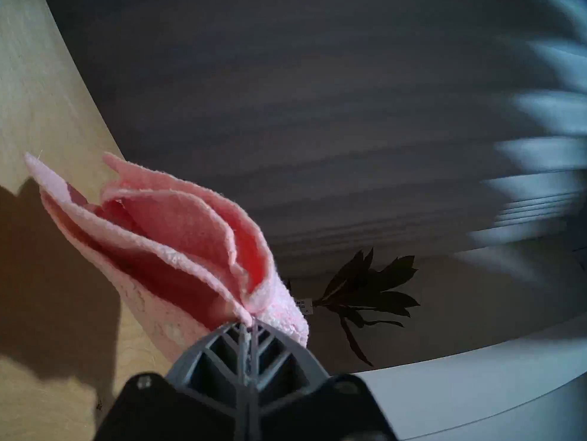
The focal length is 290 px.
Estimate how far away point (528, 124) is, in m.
0.949
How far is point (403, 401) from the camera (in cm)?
78.0
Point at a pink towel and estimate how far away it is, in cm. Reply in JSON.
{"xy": [204, 272], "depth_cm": 13.7}
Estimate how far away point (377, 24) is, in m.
0.691
